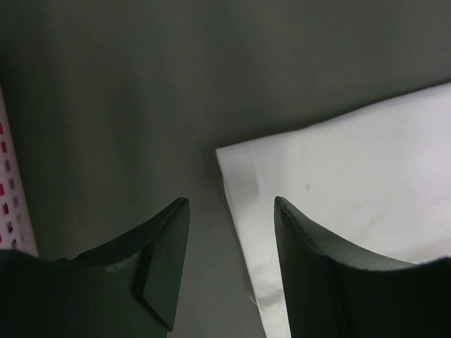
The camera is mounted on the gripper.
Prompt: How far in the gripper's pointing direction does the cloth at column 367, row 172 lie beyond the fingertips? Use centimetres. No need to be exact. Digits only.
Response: 4

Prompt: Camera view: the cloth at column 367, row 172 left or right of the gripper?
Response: right

